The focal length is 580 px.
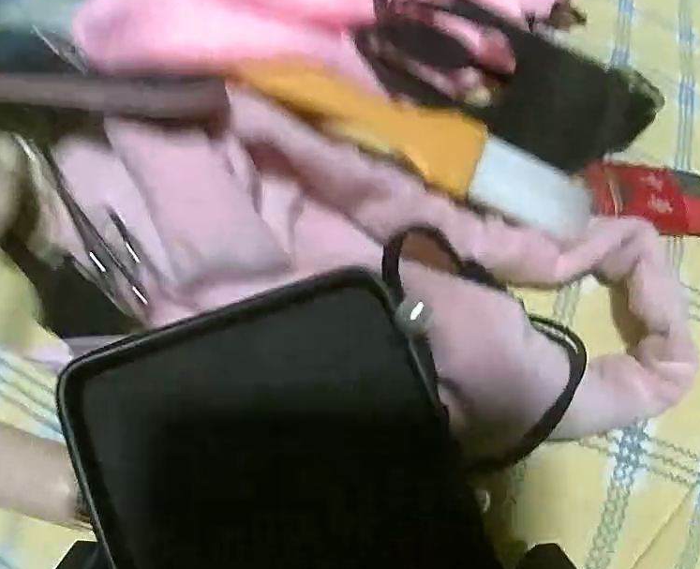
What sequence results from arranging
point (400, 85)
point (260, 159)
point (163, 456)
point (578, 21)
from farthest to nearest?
point (578, 21), point (400, 85), point (260, 159), point (163, 456)

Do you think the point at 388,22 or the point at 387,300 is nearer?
the point at 387,300

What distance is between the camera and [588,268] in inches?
5.55

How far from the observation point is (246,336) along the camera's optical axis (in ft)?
0.386

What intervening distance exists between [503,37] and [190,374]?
12.0 cm

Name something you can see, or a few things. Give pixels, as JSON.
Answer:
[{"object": "thin black cord", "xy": [579, 369]}]

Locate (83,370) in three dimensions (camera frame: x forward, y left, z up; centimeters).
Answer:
(11.2, 5.6, -1.7)

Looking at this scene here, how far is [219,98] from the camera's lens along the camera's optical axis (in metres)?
0.119

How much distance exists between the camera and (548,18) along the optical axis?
186mm

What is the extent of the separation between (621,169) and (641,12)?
10.6 centimetres

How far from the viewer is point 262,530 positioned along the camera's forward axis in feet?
0.336

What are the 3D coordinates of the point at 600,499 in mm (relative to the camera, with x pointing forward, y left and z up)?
(126, -63, -50)

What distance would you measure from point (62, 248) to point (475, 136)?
109mm

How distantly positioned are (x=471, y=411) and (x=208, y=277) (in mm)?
63

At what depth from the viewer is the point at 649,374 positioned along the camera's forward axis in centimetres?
12.8

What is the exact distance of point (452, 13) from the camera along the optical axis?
15.2cm

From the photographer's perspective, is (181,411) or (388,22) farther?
(388,22)

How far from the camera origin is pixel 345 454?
0.110m
